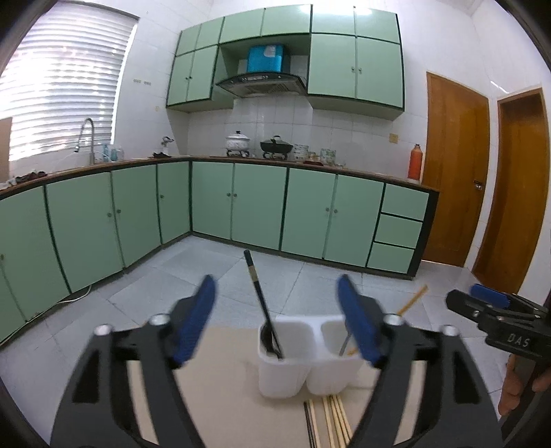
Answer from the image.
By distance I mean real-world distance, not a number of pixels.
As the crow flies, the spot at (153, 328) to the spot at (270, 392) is 0.27 metres.
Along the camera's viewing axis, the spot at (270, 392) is 0.24 metres out.
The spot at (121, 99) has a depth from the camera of 1.30 metres.
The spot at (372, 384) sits 0.26 metres from the camera.
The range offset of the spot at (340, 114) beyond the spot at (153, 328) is 1.74 metres.
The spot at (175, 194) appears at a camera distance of 1.72 metres.
